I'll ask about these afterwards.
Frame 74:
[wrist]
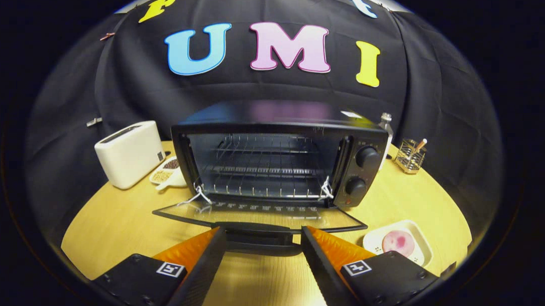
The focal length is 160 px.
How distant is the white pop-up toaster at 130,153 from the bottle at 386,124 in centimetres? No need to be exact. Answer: About 72cm
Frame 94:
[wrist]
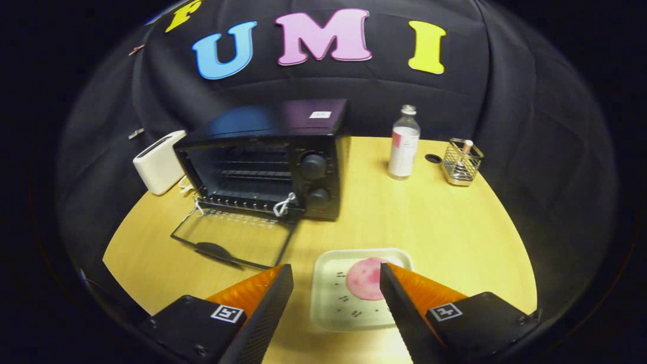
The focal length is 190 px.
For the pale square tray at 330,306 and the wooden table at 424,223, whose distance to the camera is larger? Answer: The wooden table
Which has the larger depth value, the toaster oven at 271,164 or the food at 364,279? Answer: The toaster oven
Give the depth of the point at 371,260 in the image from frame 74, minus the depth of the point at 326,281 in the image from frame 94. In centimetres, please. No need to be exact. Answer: -20cm
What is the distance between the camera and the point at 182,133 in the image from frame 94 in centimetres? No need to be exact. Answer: About 53cm
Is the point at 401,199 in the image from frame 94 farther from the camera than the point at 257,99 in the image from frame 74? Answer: No
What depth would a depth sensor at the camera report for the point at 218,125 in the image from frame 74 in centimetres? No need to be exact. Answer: About 22cm
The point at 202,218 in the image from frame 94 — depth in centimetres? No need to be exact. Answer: About 39cm
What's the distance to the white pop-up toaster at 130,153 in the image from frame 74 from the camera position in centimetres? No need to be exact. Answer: About 32cm
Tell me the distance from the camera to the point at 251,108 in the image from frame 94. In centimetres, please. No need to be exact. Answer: About 43cm
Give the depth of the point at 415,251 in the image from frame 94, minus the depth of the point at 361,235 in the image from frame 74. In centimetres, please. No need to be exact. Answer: 5cm
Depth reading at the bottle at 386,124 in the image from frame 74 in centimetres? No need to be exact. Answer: About 38cm
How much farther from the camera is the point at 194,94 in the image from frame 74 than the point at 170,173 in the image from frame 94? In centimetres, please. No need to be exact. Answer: 14cm
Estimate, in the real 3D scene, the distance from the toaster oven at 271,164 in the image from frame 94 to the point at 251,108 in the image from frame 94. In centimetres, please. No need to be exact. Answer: About 17cm
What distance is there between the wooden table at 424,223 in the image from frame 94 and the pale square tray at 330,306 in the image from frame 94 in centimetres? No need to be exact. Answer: About 25cm
